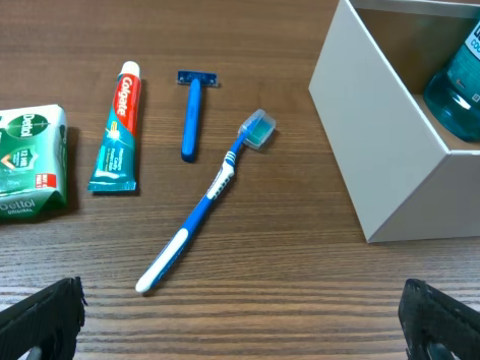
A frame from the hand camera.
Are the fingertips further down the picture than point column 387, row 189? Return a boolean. True.
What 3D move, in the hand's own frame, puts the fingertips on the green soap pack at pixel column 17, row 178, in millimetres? It's 149 mm left, 23 mm down and 122 mm forward.
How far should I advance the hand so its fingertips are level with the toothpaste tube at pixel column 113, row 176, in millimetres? About 150 mm.
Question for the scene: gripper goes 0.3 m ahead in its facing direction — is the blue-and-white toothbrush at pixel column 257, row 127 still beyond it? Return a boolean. false
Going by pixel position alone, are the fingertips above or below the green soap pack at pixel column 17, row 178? In the photo, the fingertips are below the green soap pack at pixel column 17, row 178.
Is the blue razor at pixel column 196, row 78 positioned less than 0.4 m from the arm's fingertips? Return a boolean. true
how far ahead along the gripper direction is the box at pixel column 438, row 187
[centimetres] Roughly 10.4 cm ahead of the tips.
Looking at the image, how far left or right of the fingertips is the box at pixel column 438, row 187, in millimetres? My estimate is 117 mm right.
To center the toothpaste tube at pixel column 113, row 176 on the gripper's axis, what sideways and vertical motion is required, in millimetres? Go 98 mm left and 35 mm down.
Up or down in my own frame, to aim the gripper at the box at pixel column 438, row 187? To aim directly at the box at pixel column 438, row 187, the end effector must shift, in its own frame, down.
